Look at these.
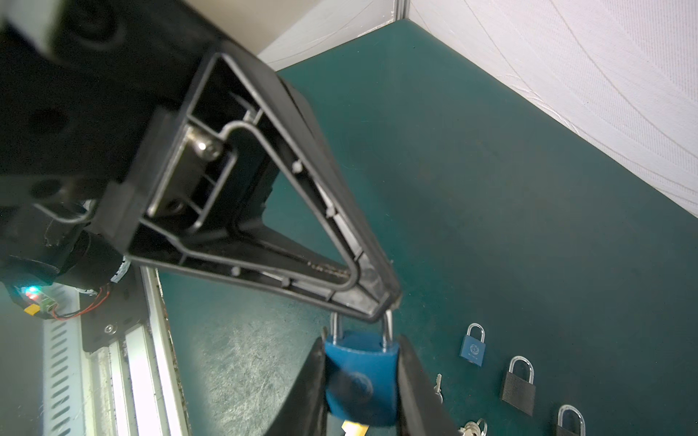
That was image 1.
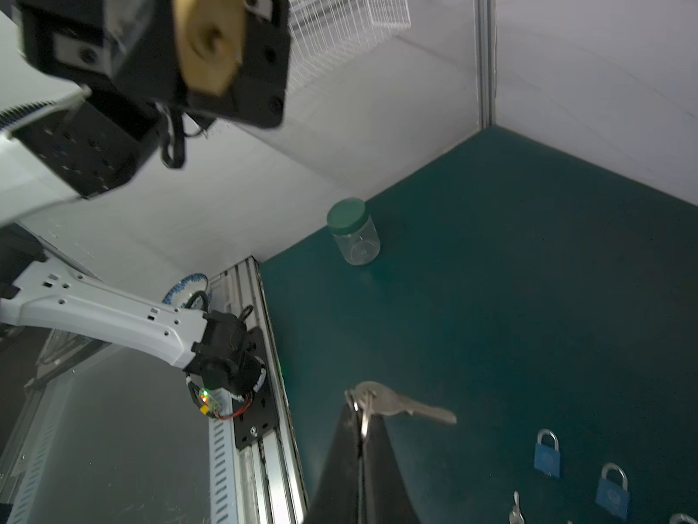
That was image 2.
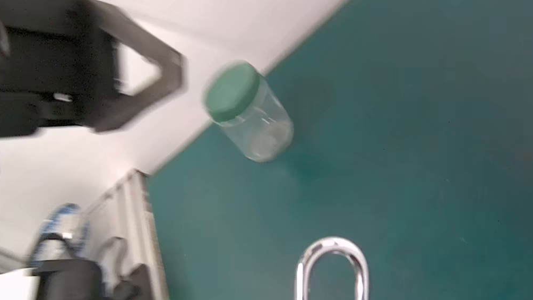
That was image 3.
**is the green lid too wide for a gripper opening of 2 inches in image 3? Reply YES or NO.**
YES.

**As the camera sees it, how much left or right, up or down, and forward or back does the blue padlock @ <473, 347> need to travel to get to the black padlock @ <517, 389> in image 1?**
1.5 inches right, 1.3 inches down, 0.8 inches back.

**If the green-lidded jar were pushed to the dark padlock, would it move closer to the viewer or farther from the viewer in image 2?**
Closer.

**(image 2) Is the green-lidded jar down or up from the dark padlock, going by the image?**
Up.

